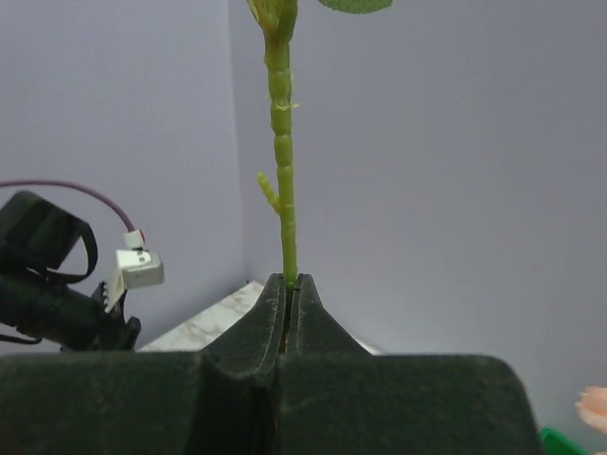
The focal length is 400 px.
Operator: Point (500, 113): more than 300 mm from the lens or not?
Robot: yes
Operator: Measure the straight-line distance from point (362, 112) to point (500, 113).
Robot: They're about 22.7 cm apart.
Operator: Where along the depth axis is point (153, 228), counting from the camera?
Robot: About 83.6 cm from the camera.
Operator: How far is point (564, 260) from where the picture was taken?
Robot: About 55.7 cm.
